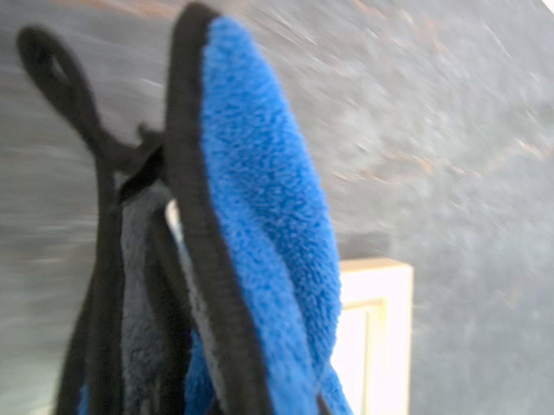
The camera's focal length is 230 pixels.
Tell which is farther away: the surface at (94, 33) or the surface at (434, 126).
(A) the surface at (434, 126)
(B) the surface at (94, 33)
-> (A)
Estimate how far from the lens the surface at (77, 192) is.
(A) 3.5 in
(B) 5.7 in
-> (A)
Which object has the greater depth, the surface at (349, 86) or the surface at (516, 30)?
(A) the surface at (349, 86)
(B) the surface at (516, 30)
-> (B)
How far off is the surface at (431, 169) from whoever took this picture?
(A) 17.8 in
(B) 4.8 in
(C) 11.5 in
(D) 7.5 in
-> (D)
